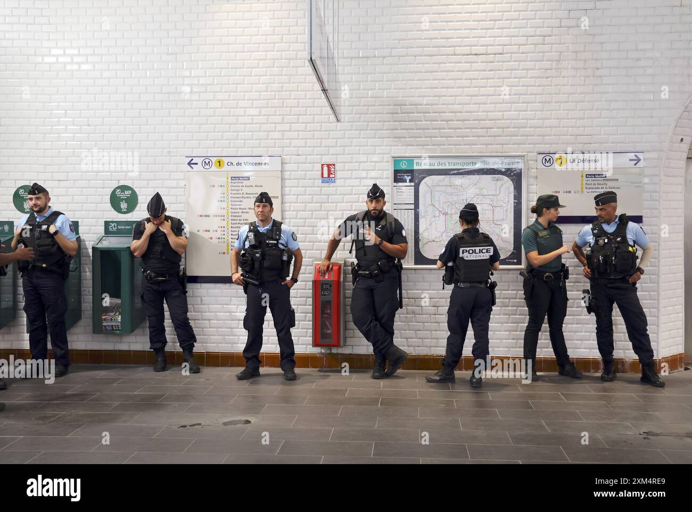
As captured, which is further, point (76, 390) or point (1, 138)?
point (1, 138)

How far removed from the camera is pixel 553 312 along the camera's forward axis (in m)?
6.16

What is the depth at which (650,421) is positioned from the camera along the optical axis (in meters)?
4.75

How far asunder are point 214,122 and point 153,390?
3042 mm

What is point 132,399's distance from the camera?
545cm

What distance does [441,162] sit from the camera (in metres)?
6.57

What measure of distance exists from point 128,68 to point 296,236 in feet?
9.05

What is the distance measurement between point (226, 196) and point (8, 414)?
3093 mm

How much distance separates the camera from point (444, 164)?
6562 millimetres

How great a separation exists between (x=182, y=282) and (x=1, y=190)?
8.28 ft

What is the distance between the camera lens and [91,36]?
6812 mm

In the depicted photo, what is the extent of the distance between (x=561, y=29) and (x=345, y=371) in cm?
443

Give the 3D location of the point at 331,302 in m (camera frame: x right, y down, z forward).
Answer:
(-0.16, 0.51, 6.45)

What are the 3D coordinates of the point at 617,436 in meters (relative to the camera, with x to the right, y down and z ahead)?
(2.02, 1.34, 4.37)

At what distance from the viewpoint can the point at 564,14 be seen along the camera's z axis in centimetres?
638

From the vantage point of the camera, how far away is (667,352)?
21.4ft

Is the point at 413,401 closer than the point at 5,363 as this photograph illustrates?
Yes

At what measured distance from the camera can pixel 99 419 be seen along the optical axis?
4824mm

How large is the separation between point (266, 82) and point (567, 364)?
454 cm

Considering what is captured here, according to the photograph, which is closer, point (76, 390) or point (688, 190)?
point (76, 390)

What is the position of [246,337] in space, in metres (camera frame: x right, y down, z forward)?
(-1.16, 0.95, 6.86)
